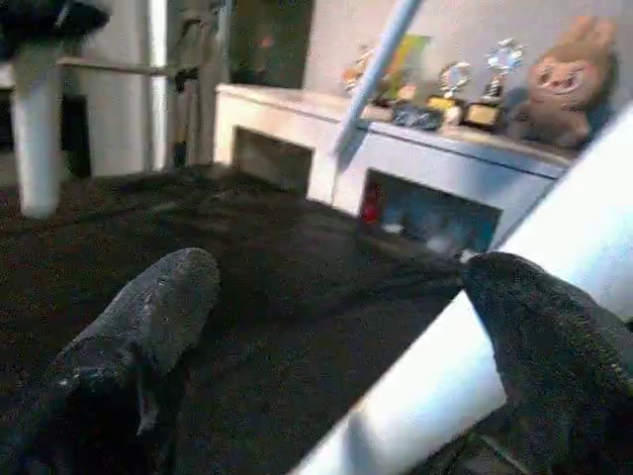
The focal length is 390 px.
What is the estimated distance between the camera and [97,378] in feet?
0.184

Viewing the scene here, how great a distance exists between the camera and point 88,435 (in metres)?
0.055

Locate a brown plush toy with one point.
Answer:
(569, 83)

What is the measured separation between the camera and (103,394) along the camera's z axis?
5.7 cm

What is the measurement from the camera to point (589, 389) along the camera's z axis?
65 mm

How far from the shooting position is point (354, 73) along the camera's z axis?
0.912m

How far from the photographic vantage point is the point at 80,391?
0.178 ft
